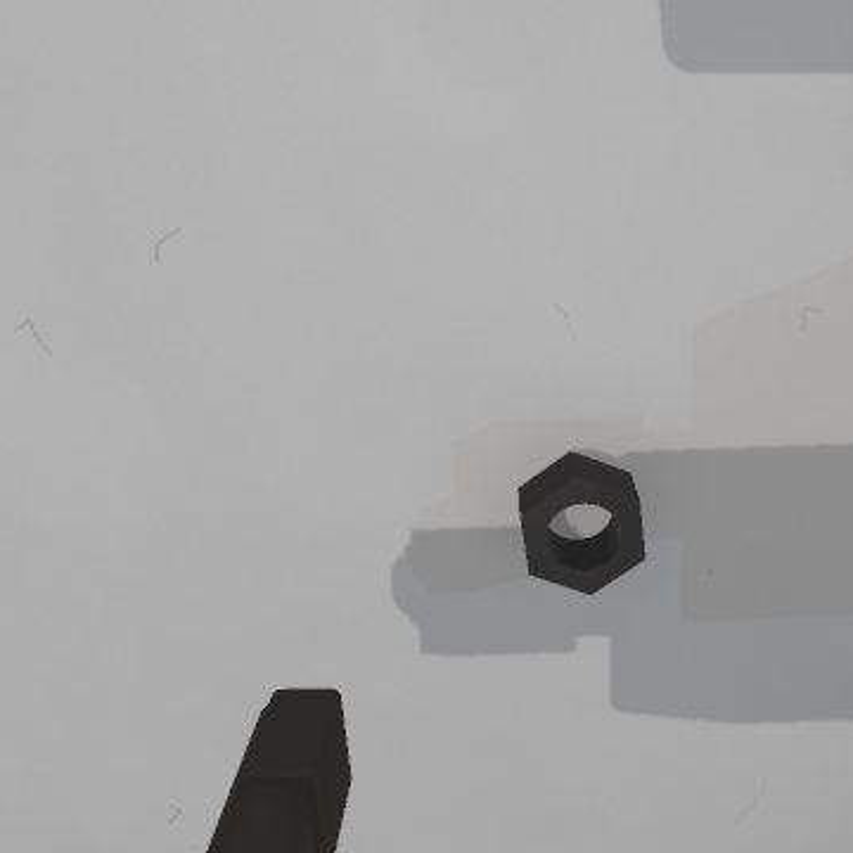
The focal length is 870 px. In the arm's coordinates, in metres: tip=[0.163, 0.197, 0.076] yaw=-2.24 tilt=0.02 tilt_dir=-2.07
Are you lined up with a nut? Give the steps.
Nut: pixel (593, 550)
Going straight down, the gripper lands at: (613, 572)
Gap right in the image ~ -0.005 m
Gap up in the image ~ 0.008 m
Image right, in the arm's axes = (cos(yaw), sin(yaw)) = (cos(-2.24), sin(-2.24)) = (-0.620, -0.784)
Image up, in the arm's axes = (-sin(yaw), cos(yaw)) = (0.784, -0.620)
Move = gap right * image right + gap up * image up = -0.005 * (-0.620, -0.784) + 0.008 * (0.784, -0.620) = (0.009, -0.001) m
Target = tip + move = (0.163, 0.197) + (0.009, -0.001) = (0.172, 0.196) m
Distance to move = sqrt(0.009**2 + (-0.001)**2) = 0.009 m
Lined up (within 0.02 m)? 0.009 < 0.02, so yes
